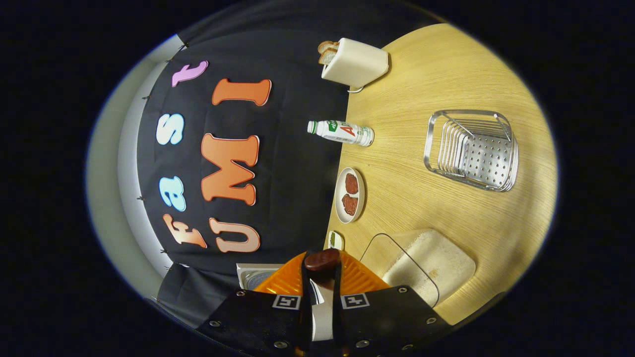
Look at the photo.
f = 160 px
what depth is the wooden spoon seen at <323, 259> at
A) 28mm
B) 55mm
C) 108mm
D) 14mm
C) 108mm
How do the small bottle seen at <342, 133> and the small dish seen at <336, 240> compare, which is closer to the camera?
A) the small bottle
B) the small dish
A) the small bottle
The wooden spoon seen at <323, 259> to the small dish seen at <336, 240>, how far?
A) 1709mm
B) 556mm
C) 975mm
B) 556mm
For this image, determine the depth of pixel <389, 104>.
A) 342mm
B) 123mm
C) 205mm
A) 342mm
I'd like to know the distance between the small bottle seen at <342, 133> and pixel <302, 150>.
A) 796mm
B) 1731mm
C) 366mm
C) 366mm
